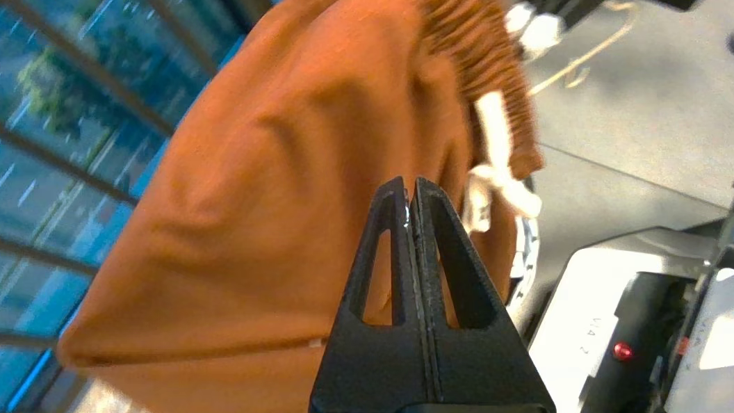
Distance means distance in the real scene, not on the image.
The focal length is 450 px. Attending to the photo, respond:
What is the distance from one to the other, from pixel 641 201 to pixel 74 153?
1.13m

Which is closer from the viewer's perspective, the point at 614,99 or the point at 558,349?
the point at 558,349

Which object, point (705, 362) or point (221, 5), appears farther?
point (221, 5)

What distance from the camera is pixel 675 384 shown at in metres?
0.49

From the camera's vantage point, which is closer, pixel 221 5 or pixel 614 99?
pixel 221 5

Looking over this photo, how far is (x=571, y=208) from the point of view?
3.502 ft

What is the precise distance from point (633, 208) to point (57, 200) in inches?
44.76

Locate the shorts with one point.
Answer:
(284,164)

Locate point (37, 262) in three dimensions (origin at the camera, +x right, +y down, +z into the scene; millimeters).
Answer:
(-503, 85, 685)

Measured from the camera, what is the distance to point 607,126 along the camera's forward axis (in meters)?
1.12

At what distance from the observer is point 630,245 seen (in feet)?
2.28

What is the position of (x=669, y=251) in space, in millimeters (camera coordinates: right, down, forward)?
(455, 68, 678)

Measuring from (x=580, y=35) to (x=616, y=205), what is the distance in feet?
1.64

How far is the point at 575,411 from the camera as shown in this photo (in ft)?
2.23

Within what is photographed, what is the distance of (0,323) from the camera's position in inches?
26.74

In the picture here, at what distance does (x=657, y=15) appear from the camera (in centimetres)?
120.0

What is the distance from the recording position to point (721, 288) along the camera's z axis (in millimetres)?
483

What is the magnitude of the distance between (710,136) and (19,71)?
133.8cm
